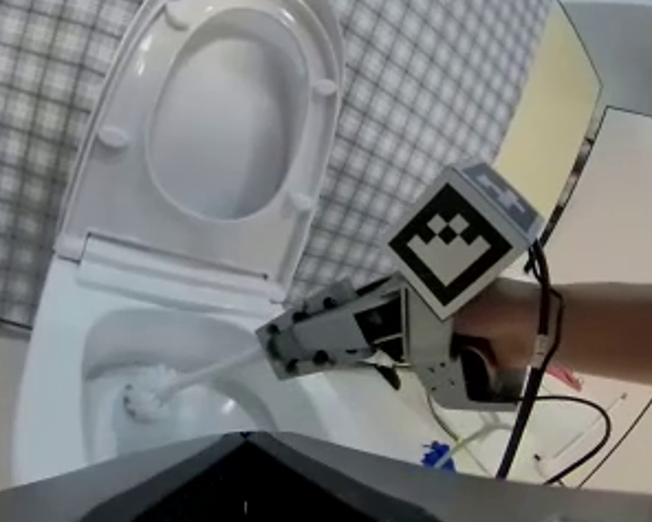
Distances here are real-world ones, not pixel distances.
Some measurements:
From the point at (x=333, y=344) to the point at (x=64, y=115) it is 670 mm.
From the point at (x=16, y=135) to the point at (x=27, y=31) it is 219 mm.
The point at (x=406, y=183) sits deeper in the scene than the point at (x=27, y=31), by 645 mm.
